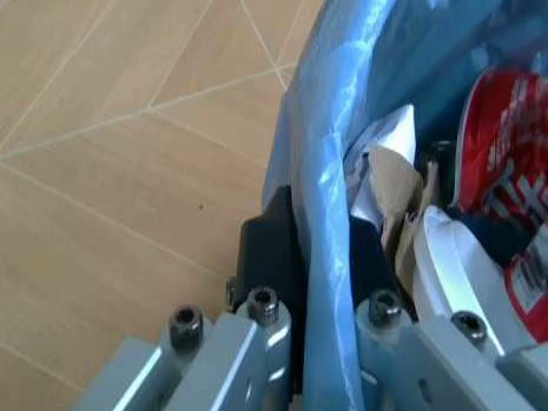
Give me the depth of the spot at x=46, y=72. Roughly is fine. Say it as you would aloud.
fifty-five centimetres
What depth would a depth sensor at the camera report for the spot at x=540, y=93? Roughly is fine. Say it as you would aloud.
sixteen centimetres
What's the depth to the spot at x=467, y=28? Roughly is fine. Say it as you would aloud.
fifteen centimetres
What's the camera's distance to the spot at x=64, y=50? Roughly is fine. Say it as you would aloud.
fifty-eight centimetres
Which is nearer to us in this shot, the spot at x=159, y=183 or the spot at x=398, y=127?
the spot at x=398, y=127
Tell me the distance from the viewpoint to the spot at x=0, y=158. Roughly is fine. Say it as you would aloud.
forty-nine centimetres
